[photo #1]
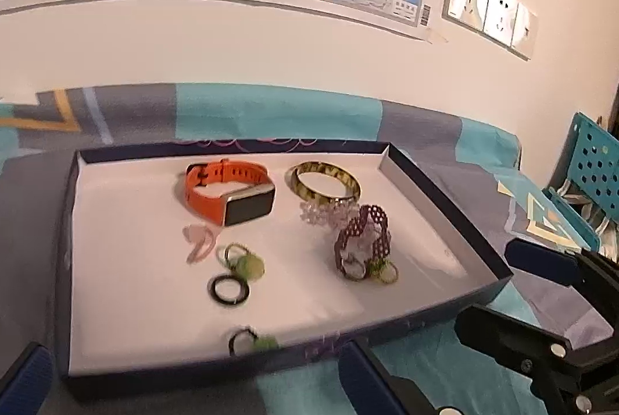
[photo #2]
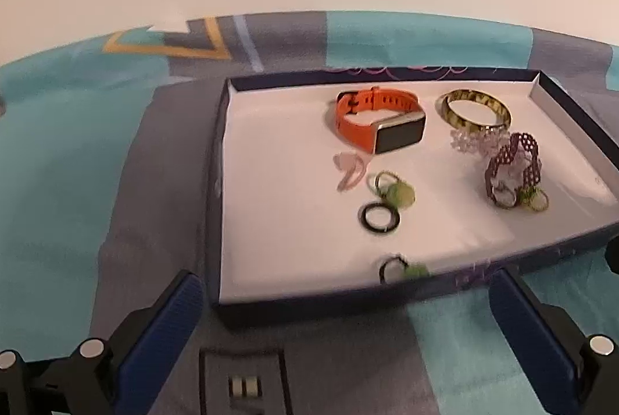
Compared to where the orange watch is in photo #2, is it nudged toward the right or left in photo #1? left
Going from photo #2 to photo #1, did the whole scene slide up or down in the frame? down
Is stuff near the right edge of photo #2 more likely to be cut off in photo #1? no
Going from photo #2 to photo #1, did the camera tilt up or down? up
